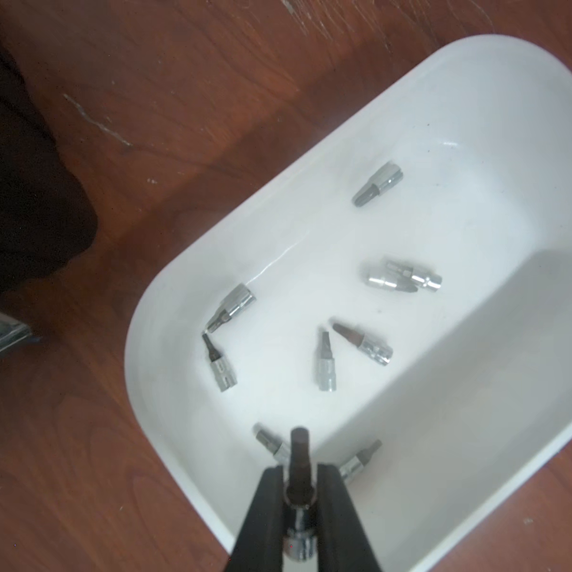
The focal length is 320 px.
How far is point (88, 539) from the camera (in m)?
0.197
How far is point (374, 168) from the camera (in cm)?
20.9
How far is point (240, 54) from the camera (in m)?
0.213
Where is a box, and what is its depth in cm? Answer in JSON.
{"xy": [545, 149], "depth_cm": 19.3}
